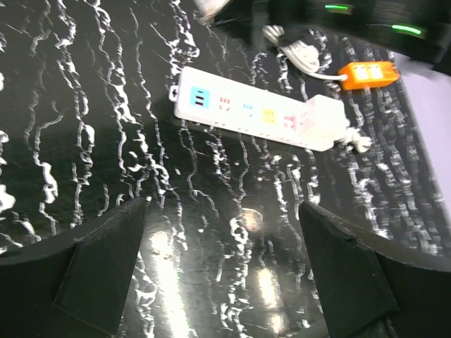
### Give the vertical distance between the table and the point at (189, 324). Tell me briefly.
Measured up from the table, the point at (189, 324) is at 0.0 inches.

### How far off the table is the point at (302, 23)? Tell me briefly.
Relative to the table, the height of the point at (302, 23) is 9.4 inches.

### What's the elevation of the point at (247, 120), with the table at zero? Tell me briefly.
Relative to the table, the height of the point at (247, 120) is 1.2 inches.

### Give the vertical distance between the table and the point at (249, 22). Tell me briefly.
The point at (249, 22) is 7.9 inches above the table.

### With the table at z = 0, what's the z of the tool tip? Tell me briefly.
To bring its tips level with the table, the hand must descend 10.4 inches.

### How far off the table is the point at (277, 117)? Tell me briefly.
Relative to the table, the height of the point at (277, 117) is 1.2 inches.

